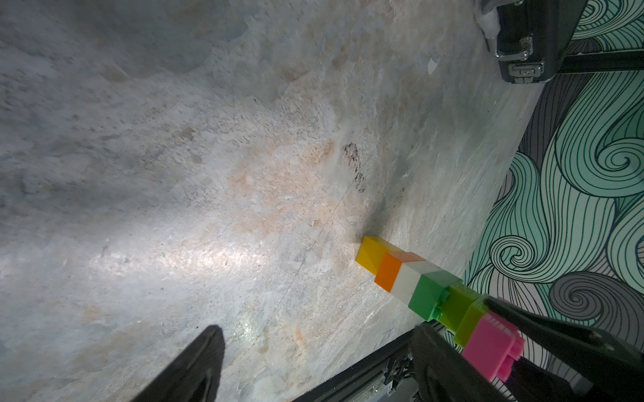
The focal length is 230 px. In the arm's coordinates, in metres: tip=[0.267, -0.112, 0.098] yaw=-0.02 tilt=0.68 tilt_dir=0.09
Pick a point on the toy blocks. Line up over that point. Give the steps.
Toy blocks: at (418, 281)
Where the gripper would land: (236, 239)
Offset right in the image ≈ 0.130 m
Offset up in the image ≈ -0.055 m
Image right, in the arm's axes = (cos(yaw), sin(yaw)) = (cos(-0.02), sin(-0.02)) = (1.000, -0.020)
Image up, in the arm's axes = (-sin(yaw), cos(yaw)) = (0.020, 1.000)
Move = offset right × image right + offset up × image up = 0.130 × (1.000, -0.020) + (-0.055) × (0.020, 1.000) = (0.129, -0.058) m
Goal = tip + move = (0.267, -0.112) + (0.129, -0.058) = (0.396, -0.170) m
Length of the move = √(0.129² + (-0.058)²) = 0.141 m
Lined up already (within 0.02 m)? 0.141 ≥ 0.02, so no
